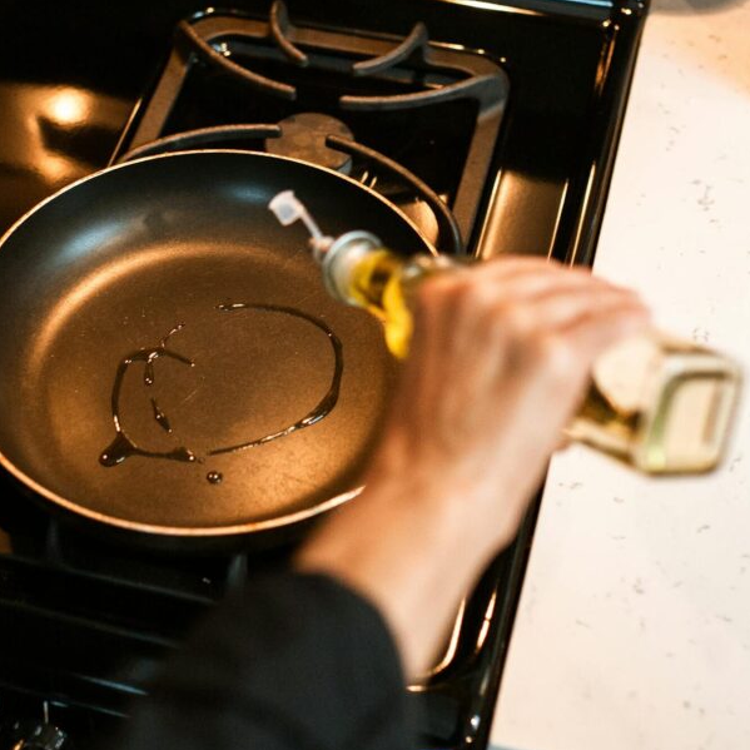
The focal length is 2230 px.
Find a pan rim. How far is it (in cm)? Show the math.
Pixel: (113, 517)
Edge pixels: (97, 521), (209, 148)
Apparent size = sqrt((209 - 97)^2 + (521 - 148)^2) = 389 px
Real size ≈ 20.0 cm
Distance from the camera = focal length * real size / apparent size = 2230 * 20.0 / 389 = 114.7 cm
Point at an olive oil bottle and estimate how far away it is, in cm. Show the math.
Pixel: (625, 387)
Edge pixels: (272, 207), (729, 437)
Apparent size = sqrt((729 - 272)^2 + (437 - 207)^2) = 512 px
Real size ≈ 23.2 cm
Distance from the camera = focal length * real size / apparent size = 2230 * 23.2 / 512 = 101.0 cm
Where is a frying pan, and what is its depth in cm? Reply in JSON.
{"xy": [143, 342], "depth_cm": 130.9}
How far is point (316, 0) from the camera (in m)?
1.501
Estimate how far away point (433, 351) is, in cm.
97.0
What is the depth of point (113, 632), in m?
1.165
